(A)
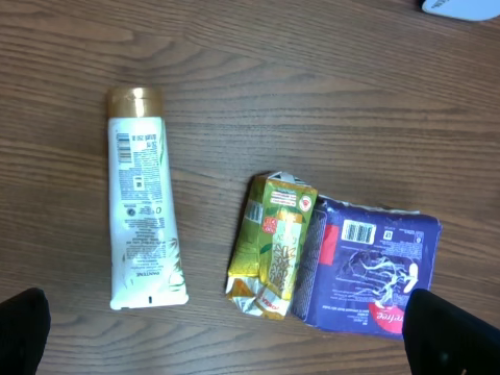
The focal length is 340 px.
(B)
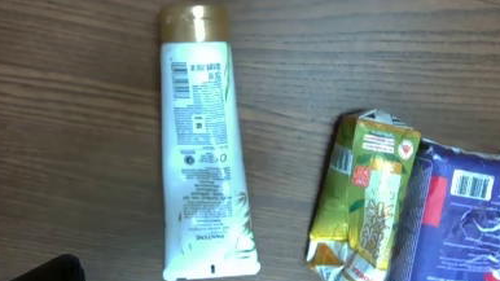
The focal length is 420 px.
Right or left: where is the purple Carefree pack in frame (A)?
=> Right.
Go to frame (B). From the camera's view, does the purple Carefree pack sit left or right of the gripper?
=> Right.
